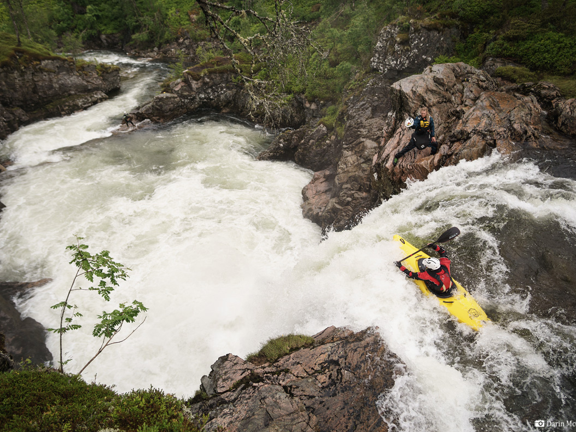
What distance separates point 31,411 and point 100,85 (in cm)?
2695

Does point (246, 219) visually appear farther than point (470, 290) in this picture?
Yes

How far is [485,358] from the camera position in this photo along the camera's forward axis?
553cm

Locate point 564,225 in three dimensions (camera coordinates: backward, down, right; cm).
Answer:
(-724, 22, 695)

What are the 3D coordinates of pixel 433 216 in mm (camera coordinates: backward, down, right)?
(-8525, 18, 4394)

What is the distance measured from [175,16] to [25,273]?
4028cm

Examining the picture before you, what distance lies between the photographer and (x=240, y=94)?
22.0 m

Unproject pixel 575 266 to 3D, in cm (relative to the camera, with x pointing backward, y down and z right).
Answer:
(-655, 113, 652)

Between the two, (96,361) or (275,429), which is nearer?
(275,429)

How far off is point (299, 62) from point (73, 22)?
50.1 metres

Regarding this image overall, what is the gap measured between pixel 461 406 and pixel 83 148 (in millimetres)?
21479

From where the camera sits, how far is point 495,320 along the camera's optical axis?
619 cm

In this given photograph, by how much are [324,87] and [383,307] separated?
1720 cm

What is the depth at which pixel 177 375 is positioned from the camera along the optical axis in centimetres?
741

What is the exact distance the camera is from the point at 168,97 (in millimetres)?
20801

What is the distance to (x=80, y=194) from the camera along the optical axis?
13.3 m

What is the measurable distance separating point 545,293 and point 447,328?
2.32 meters

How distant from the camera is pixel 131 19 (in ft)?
116

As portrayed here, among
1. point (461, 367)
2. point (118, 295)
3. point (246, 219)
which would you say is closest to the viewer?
point (461, 367)

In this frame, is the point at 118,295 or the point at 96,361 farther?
the point at 118,295

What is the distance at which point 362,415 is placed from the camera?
4.82 meters

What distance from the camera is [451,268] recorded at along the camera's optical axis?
7.35 m

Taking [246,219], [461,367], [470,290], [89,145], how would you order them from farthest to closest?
1. [89,145]
2. [246,219]
3. [470,290]
4. [461,367]
